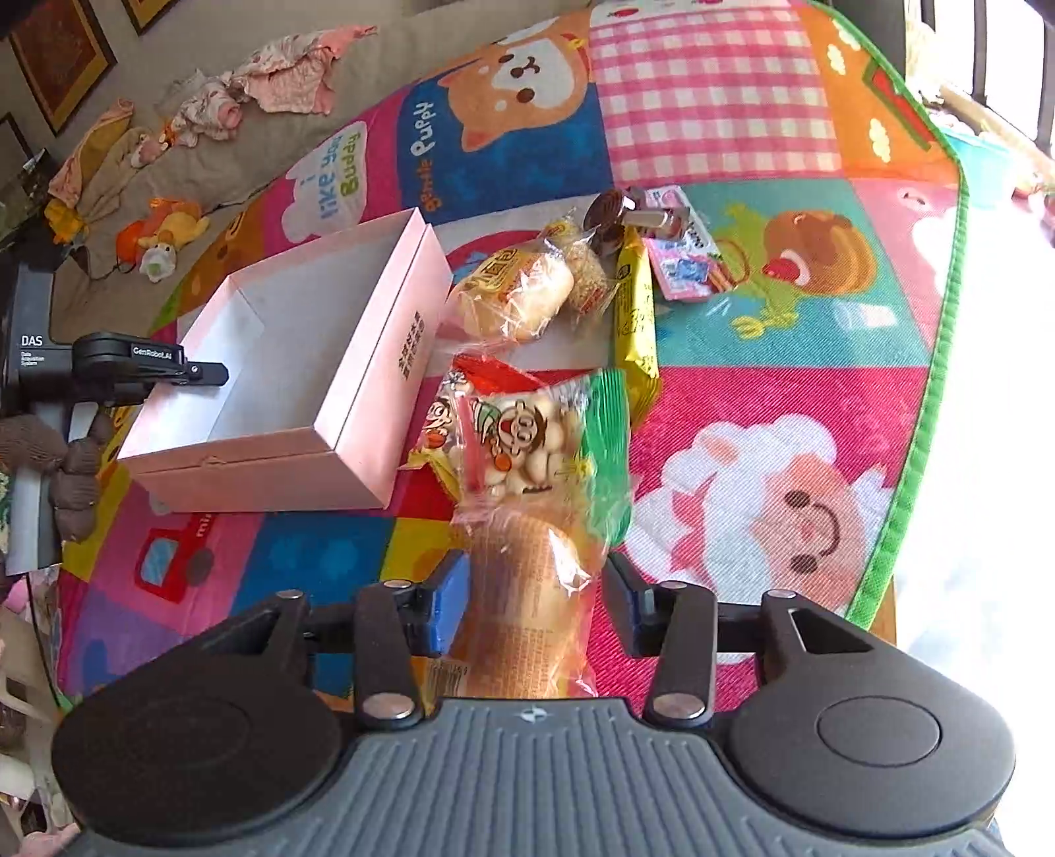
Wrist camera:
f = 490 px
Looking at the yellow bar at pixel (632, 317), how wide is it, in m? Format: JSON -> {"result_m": 0.022}
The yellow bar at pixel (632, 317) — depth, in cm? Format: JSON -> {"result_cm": 24.7}
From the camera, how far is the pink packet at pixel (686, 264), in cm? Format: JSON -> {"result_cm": 27.3}
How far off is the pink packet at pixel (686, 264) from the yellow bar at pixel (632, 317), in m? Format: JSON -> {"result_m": 0.064}
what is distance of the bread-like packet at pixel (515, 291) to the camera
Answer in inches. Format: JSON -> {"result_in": 10.1}
